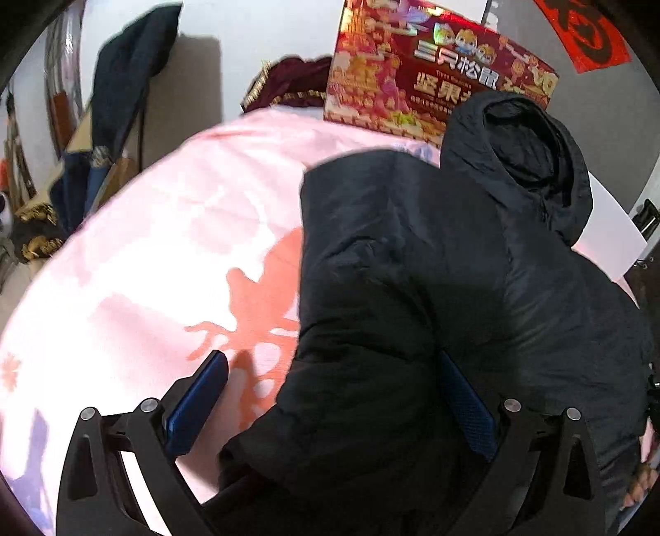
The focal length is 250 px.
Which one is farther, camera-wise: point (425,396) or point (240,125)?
point (240,125)
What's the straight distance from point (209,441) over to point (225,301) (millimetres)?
75 mm
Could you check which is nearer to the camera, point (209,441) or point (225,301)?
point (209,441)
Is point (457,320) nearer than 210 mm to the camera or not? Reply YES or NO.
YES
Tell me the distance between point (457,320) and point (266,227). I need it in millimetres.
137 mm
